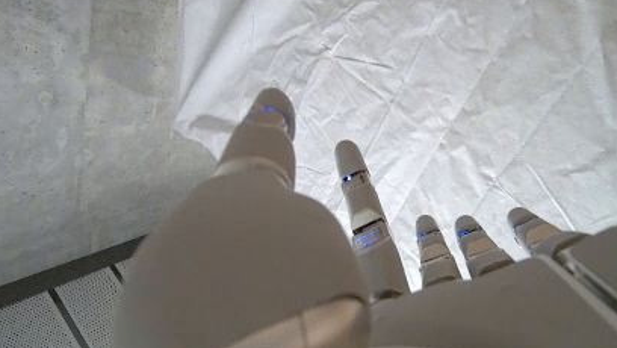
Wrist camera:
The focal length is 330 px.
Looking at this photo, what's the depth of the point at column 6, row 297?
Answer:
1.29 m
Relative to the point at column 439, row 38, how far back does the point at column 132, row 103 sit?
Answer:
0.64 m
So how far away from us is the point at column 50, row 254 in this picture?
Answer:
1.38 m
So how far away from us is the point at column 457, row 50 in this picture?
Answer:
0.55 m
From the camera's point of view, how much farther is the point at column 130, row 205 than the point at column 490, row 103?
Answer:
0.97 m
